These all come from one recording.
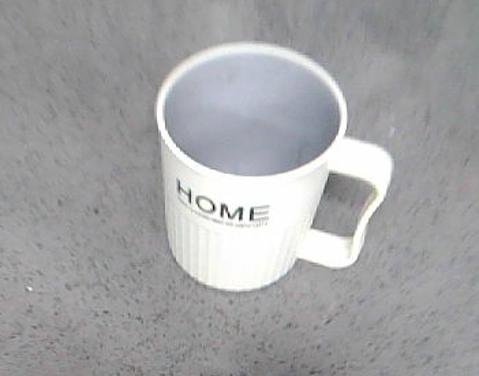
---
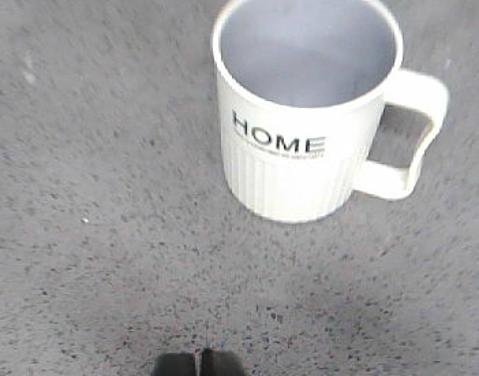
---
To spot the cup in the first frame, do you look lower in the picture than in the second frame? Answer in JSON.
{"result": "yes"}
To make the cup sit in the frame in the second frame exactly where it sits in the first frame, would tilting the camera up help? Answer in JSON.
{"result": "yes"}
